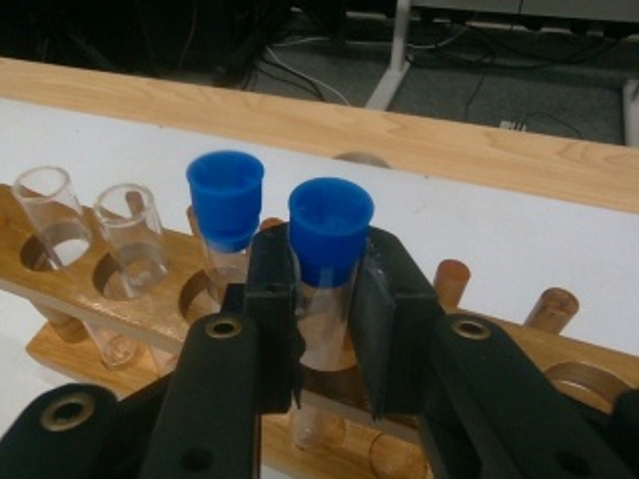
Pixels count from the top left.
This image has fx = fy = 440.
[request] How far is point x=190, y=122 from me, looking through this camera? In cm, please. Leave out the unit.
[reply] 36.6
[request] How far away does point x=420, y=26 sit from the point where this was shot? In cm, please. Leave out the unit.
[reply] 187.6
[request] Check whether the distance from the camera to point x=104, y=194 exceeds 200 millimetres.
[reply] no
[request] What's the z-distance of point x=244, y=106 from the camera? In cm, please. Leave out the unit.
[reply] 38.0
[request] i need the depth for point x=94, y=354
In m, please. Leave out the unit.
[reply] 0.181
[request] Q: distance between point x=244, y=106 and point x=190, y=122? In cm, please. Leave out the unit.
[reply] 5.0
